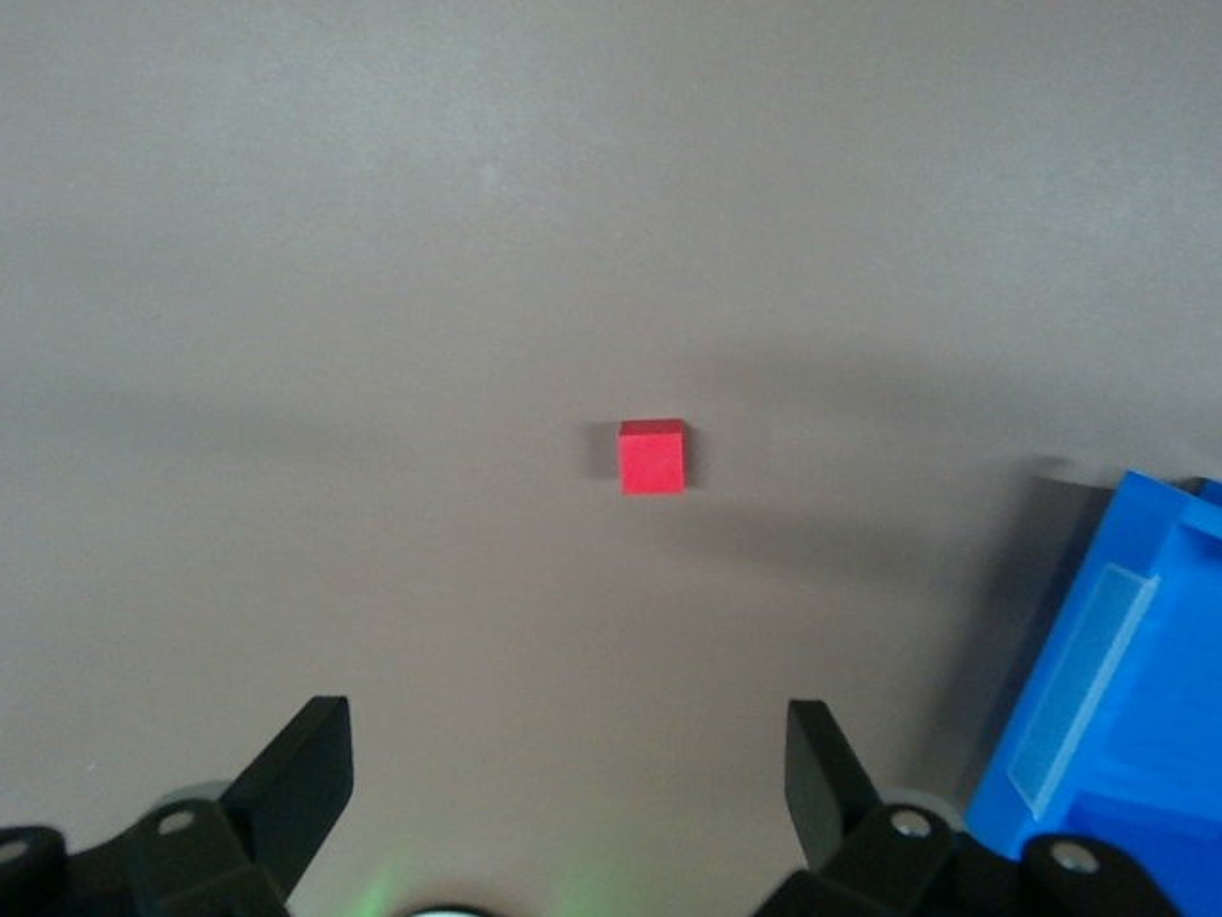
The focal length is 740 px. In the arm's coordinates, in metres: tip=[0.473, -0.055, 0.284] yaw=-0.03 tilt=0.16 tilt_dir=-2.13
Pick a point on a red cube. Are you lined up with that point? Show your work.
Red cube: at (652, 444)
Spot straight below the gripper: (634, 475)
Error right in the image ≈ 0.009 m
Error up in the image ≈ 0.018 m
Image right, in the arm's axes = (cos(yaw), sin(yaw)) = (cos(-0.03), sin(-0.03)) = (1.000, -0.030)
Image up, in the arm's axes = (-sin(yaw), cos(yaw)) = (0.030, 1.000)
Move = error right × image right + error up × image up = 0.009 × (1.000, -0.030) + 0.018 × (0.030, 1.000) = (0.010, 0.018) m
New position = tip + move = (0.473, -0.055) + (0.010, 0.018) = (0.483, -0.037) m
Distance to move = √(0.010² + 0.018²) = 0.021 m
Lined up (within 0.02 m)? 0.021 ≥ 0.02, so no
